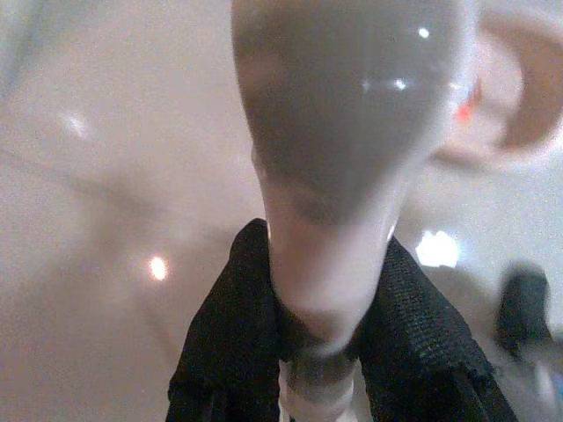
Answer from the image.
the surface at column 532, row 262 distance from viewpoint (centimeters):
59
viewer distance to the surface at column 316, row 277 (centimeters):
6
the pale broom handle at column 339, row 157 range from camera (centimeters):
8
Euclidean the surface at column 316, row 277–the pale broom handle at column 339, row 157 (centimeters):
3
